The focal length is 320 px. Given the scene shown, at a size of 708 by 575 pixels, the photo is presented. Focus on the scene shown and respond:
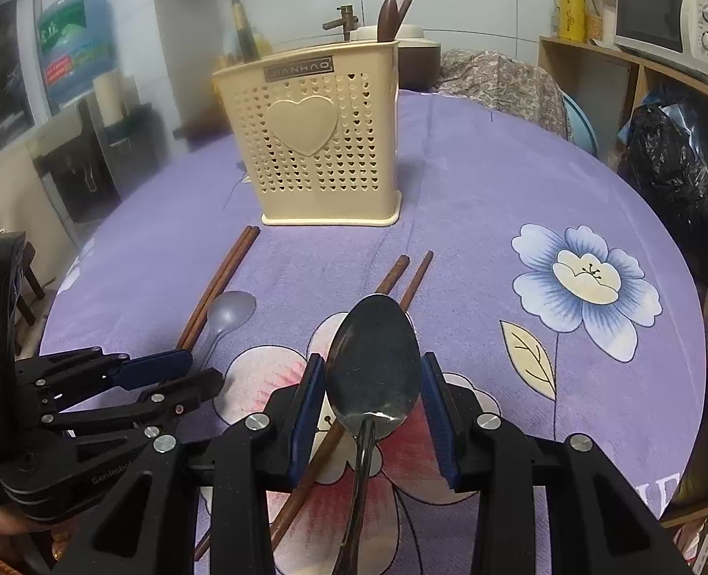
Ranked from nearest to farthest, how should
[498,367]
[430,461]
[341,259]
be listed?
[430,461]
[498,367]
[341,259]

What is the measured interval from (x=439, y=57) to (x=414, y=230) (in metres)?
0.673

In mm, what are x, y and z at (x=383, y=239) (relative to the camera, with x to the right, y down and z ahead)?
(24, -39, 257)

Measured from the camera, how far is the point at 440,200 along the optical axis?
289 millimetres

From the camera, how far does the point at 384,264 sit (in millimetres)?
237

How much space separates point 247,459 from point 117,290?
0.294 m

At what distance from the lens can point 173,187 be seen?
0.409 metres

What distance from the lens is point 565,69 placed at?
0.823m

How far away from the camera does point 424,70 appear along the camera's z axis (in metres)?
0.635

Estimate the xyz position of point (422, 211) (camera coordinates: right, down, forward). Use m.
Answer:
(0.062, -0.069, 0.278)

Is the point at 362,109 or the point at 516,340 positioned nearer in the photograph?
the point at 516,340

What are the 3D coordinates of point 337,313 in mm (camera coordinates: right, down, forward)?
(-11, 17, 210)

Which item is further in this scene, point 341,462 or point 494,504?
point 341,462

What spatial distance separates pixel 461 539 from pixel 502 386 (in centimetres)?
8.7

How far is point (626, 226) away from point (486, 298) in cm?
20.2

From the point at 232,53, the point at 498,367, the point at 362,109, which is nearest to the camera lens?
the point at 498,367

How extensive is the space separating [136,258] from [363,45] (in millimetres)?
305

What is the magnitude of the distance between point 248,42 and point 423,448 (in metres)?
0.340

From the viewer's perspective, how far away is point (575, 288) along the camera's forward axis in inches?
7.68

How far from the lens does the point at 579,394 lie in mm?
142

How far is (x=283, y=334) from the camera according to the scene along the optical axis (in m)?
0.203

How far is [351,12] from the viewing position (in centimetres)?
79.3

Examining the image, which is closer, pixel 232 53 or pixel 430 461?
pixel 430 461
